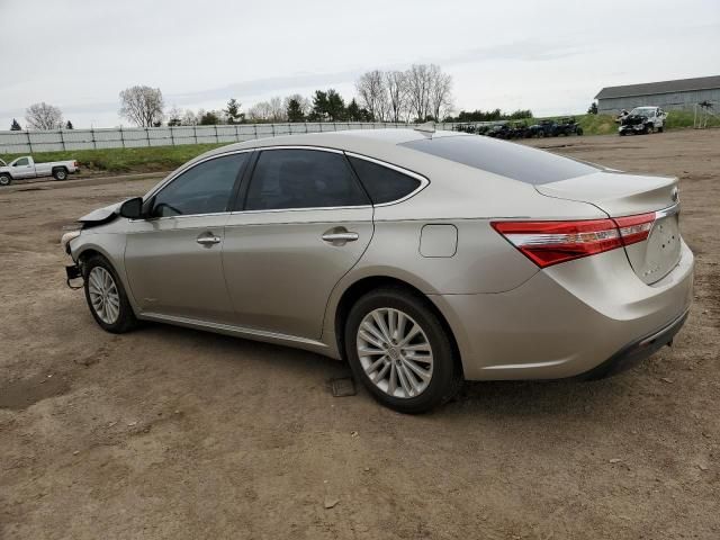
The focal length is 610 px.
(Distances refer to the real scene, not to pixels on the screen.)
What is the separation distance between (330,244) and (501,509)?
1.73 metres

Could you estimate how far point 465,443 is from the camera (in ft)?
10.5

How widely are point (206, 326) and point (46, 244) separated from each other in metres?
7.72

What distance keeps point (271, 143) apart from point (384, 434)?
2117mm

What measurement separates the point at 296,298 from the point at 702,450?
236cm

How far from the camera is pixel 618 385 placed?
12.3ft

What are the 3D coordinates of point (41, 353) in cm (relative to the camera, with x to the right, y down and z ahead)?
(-266, 70, 510)

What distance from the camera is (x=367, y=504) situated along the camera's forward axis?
2752 mm

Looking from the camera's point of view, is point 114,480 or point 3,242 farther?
point 3,242

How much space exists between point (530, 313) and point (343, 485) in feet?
4.00

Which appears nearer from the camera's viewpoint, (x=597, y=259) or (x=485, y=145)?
(x=597, y=259)

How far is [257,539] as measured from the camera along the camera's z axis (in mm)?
2561

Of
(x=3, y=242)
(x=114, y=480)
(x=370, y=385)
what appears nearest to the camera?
(x=114, y=480)

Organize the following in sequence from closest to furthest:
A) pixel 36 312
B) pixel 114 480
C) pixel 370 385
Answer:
pixel 114 480, pixel 370 385, pixel 36 312

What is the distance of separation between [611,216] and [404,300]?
3.68ft

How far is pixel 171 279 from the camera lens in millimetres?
4684

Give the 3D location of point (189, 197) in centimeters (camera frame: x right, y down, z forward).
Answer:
(-130, -55, 464)

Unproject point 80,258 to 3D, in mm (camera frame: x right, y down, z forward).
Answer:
(-2588, -109, 5652)

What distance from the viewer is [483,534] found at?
250cm

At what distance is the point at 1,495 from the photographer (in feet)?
9.94

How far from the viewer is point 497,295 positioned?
3.01 meters

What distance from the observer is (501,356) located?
309 cm
